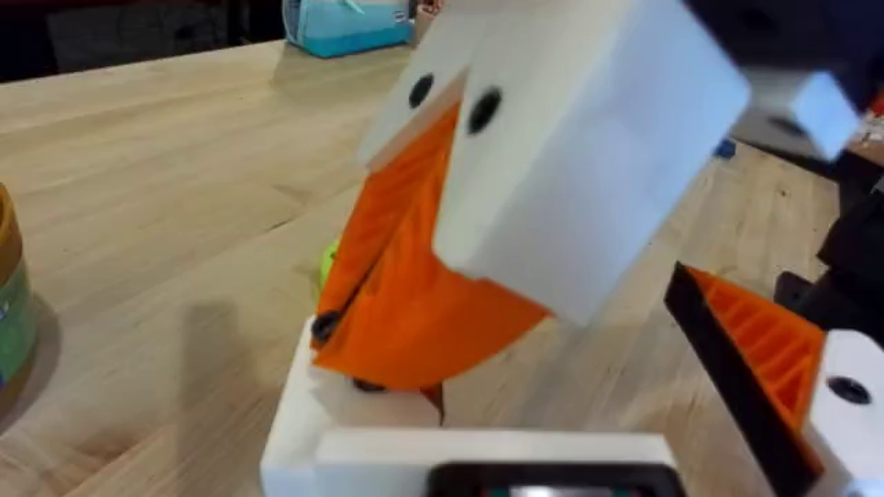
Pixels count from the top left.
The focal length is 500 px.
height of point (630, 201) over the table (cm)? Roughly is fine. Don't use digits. twenty-three centimetres
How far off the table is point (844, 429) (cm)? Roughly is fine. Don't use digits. twenty-one centimetres
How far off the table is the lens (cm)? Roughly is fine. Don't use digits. twenty-six centimetres
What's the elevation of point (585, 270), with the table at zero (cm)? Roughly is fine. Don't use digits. twenty-one centimetres
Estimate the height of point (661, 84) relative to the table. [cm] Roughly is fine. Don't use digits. twenty-four centimetres
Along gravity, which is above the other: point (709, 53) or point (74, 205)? point (709, 53)
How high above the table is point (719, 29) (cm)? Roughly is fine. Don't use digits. twenty-five centimetres
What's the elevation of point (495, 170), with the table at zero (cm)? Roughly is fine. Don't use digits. twenty-three centimetres
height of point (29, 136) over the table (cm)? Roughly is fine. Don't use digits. zero centimetres
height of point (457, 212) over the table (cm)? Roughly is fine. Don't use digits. twenty-two centimetres
